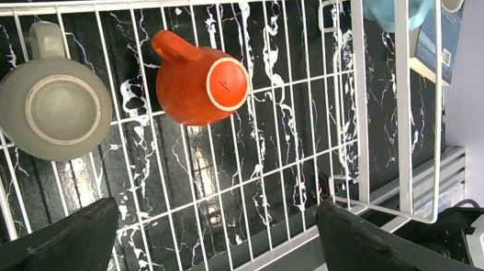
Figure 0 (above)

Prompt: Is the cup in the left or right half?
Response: left

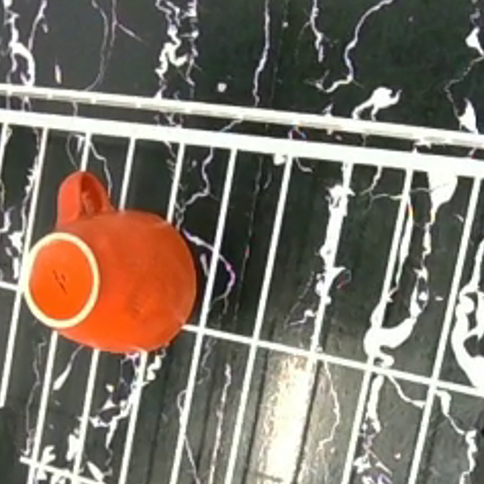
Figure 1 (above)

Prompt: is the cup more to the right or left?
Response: left

